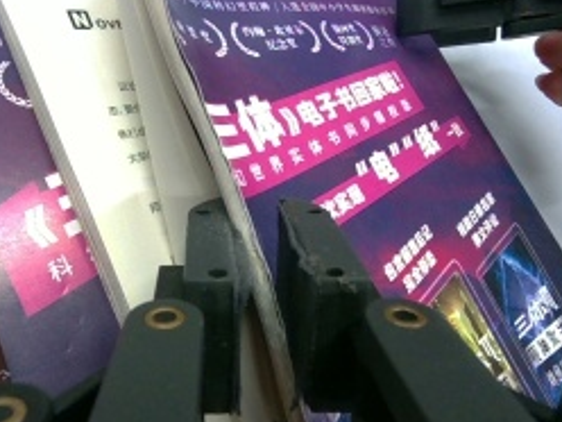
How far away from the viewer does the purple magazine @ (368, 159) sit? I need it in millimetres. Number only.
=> 168
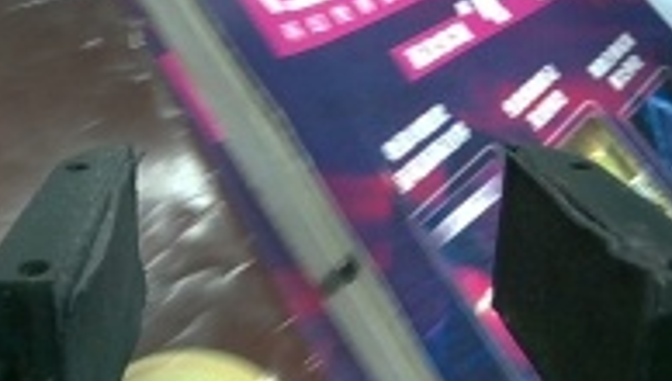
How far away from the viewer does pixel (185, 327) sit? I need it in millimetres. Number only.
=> 134
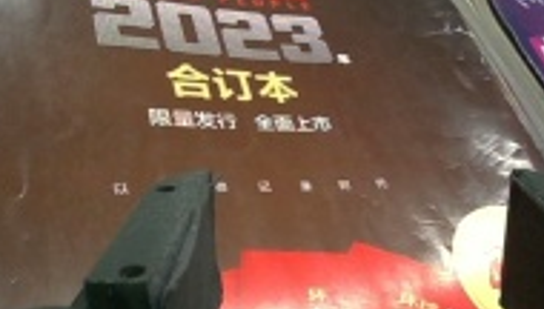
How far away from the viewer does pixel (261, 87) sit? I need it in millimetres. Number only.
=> 194
